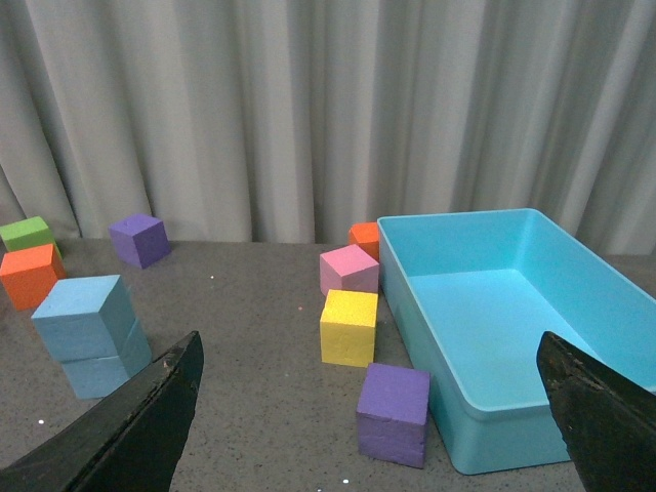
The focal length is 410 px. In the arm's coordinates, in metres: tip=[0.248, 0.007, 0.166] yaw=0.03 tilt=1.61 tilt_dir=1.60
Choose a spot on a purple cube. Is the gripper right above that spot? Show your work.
Purple cube: at (393, 412)
Where the gripper would land: below the image
Gap right in the image ≈ 0.041 m
Gap up in the image ≈ 0.159 m
Image right, in the arm's axes = (cos(yaw), sin(yaw)) = (cos(0.03), sin(0.03)) = (1.000, 0.030)
Image up, in the arm's axes = (-sin(yaw), cos(yaw)) = (-0.030, 1.000)
Move = gap right · image right + gap up · image up = 0.041 · (1.000, 0.030) + 0.159 · (-0.030, 1.000) = (0.036, 0.160) m
Target = tip + move = (0.248, 0.007) + (0.036, 0.160) = (0.284, 0.167) m
Length of the move = √(0.036² + 0.160²) = 0.164 m
Lined up (within 0.02 m)? 0.164 ≥ 0.02, so no
